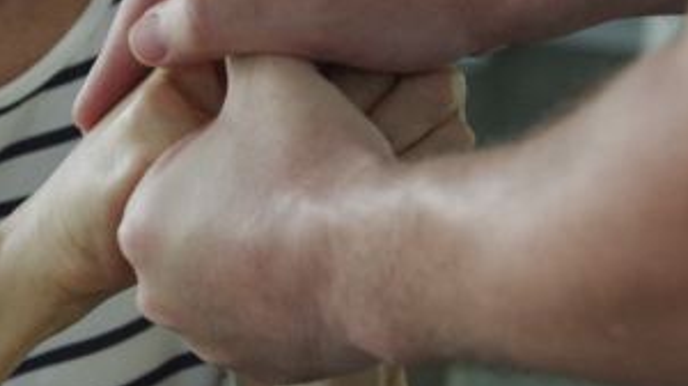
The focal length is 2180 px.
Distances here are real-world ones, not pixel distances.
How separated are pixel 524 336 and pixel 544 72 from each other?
154 inches

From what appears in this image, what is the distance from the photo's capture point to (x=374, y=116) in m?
1.03

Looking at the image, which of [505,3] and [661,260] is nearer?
[661,260]

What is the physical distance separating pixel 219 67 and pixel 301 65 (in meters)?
0.09

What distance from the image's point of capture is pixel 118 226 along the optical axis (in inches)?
37.8

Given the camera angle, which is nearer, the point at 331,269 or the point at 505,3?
the point at 331,269

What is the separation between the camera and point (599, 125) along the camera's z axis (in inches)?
26.6

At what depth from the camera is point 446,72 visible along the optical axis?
105 centimetres

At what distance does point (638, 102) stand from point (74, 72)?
68 centimetres

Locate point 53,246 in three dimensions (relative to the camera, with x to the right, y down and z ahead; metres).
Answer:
(-0.13, 0.02, 0.99)

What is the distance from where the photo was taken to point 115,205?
960 millimetres

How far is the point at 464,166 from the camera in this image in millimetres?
721

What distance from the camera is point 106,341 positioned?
4.22 feet

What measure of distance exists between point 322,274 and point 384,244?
4 cm

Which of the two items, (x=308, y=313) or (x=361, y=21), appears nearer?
(x=308, y=313)

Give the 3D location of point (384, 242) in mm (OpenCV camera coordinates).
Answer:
(13, 17, 735)

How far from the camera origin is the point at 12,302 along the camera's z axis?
1.00 meters

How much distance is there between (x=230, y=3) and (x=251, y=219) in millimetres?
206

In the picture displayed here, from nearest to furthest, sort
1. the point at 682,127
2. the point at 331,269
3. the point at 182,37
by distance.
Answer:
the point at 682,127 < the point at 331,269 < the point at 182,37

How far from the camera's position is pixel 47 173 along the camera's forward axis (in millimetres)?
1279

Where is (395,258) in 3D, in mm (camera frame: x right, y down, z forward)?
(17, 22, 729)

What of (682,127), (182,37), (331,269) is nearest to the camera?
(682,127)
